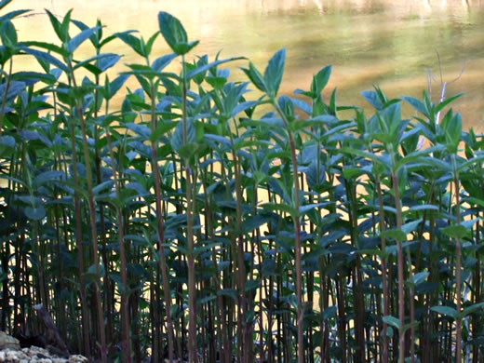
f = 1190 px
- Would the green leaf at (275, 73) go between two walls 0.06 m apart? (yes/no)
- Yes.
